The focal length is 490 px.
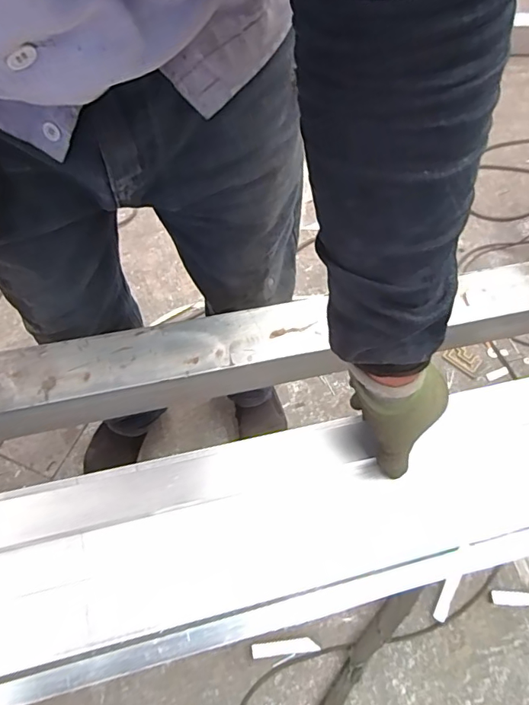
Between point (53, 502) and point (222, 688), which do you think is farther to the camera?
point (222, 688)

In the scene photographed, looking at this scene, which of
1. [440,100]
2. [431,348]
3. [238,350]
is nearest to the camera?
[440,100]

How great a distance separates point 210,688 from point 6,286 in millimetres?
731

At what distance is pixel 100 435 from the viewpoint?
102.2 cm

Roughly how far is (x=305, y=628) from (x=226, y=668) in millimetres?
153

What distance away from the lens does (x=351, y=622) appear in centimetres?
90.3

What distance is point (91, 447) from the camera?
1010 mm

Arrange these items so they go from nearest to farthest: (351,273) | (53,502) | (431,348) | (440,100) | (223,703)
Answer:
(440,100), (351,273), (431,348), (53,502), (223,703)

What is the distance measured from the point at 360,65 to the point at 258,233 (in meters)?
0.363

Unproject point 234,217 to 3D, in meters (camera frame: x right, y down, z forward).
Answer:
(-0.033, -0.149, 0.538)

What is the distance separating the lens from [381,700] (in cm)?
84.3

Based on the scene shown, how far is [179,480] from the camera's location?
0.486 m

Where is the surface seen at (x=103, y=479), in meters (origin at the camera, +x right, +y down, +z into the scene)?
(-0.157, 0.124, 0.475)

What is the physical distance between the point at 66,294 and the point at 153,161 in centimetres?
21.9

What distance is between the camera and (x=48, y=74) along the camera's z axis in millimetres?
234

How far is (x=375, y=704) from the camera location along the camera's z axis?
2.756 feet

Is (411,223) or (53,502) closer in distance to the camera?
(411,223)

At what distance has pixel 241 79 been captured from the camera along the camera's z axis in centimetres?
41.8

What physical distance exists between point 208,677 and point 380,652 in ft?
1.017

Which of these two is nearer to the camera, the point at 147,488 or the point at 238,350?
the point at 147,488

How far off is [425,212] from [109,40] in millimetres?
185

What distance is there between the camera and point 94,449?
3.302 feet

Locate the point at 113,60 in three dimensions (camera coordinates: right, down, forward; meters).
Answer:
(-0.074, -0.143, 0.239)
